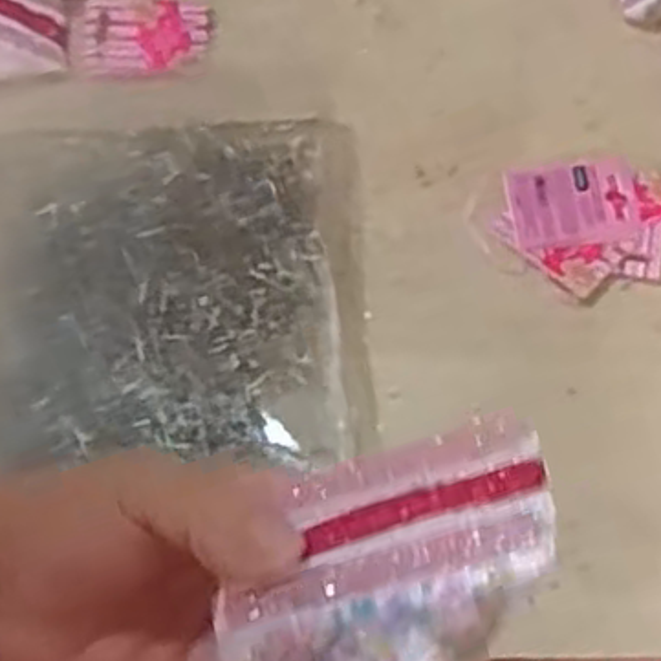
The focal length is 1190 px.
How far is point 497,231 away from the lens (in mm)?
577

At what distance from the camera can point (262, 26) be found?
65.1cm

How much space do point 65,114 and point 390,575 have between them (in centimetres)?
40.8

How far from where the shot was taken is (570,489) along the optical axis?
517 millimetres

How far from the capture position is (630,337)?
0.55 m

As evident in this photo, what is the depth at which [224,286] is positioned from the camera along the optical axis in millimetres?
564

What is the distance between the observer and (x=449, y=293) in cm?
56.2

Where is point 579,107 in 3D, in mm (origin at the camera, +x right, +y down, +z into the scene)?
(130, -116, 617)

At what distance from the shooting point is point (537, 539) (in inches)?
10.84

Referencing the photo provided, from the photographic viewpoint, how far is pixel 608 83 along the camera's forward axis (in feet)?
2.05

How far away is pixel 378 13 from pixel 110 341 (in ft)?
0.78

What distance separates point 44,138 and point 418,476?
0.38 metres

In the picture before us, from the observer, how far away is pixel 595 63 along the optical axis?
63.0 cm

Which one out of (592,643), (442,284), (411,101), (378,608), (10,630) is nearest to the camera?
(378,608)

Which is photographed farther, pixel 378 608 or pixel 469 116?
pixel 469 116

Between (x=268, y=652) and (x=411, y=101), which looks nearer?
(x=268, y=652)

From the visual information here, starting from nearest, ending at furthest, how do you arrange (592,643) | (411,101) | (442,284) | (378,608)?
(378,608), (592,643), (442,284), (411,101)

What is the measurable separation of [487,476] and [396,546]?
1.12 inches

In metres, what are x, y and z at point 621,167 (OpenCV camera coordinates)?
(0.146, -0.082, 0.593)

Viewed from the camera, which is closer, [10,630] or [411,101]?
[10,630]

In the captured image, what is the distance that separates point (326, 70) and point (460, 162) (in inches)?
3.52

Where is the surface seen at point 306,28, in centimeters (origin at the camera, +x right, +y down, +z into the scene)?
(-1.2, -16.1, 65.0)

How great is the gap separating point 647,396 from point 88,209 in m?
0.28
